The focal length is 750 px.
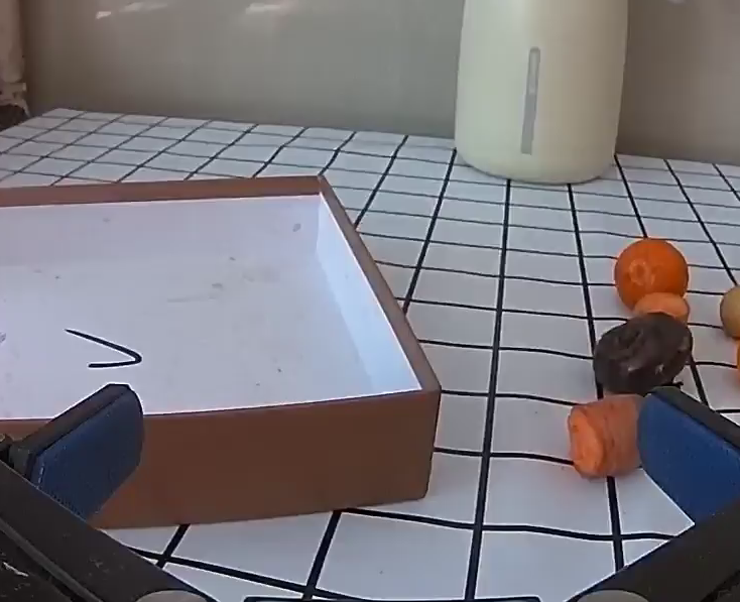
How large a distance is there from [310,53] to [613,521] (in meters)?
0.559

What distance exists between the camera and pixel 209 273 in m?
0.397

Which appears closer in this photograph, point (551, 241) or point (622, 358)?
point (622, 358)

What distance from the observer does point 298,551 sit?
0.230 metres

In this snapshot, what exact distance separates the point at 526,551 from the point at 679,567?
6.77 inches

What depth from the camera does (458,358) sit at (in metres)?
0.337

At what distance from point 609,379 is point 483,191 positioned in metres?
0.263

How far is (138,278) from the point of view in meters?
0.386

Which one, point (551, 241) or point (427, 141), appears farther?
point (427, 141)

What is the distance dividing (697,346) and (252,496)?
0.229 metres

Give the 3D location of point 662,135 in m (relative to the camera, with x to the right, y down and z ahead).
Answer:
(0.271, -0.148, 0.648)

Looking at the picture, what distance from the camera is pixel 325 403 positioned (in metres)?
0.226

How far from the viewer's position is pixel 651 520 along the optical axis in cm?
24.1

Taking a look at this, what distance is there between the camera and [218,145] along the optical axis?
0.624 metres

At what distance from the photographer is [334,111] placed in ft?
2.310

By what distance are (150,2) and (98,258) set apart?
1.351ft

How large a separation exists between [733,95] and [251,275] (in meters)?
0.485

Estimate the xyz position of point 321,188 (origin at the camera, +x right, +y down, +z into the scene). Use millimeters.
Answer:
(-26, -60, 403)

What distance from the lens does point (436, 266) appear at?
42.3cm

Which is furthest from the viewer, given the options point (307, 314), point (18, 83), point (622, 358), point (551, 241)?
point (18, 83)

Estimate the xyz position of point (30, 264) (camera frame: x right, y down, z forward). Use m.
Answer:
(-0.188, -0.016, 0.389)

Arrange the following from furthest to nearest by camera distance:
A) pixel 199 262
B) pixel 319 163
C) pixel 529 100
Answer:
pixel 319 163, pixel 529 100, pixel 199 262

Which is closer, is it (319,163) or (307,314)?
(307,314)
